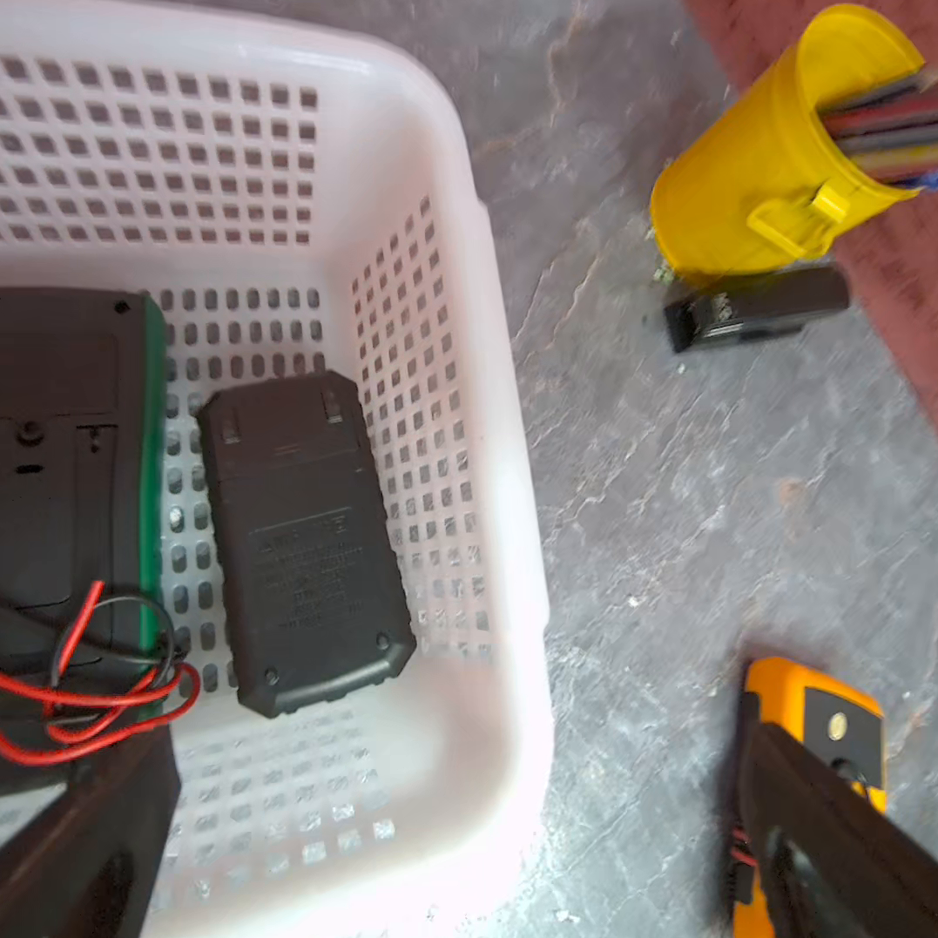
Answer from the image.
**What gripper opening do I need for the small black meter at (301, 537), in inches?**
2.5 inches.

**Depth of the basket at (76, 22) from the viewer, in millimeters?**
186 millimeters.

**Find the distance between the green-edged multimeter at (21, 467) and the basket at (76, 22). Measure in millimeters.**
141 millimeters.

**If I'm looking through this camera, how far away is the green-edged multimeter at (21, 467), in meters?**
0.212 meters.

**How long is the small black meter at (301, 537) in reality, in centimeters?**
11.6 centimeters.

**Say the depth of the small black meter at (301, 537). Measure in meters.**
0.222 meters.

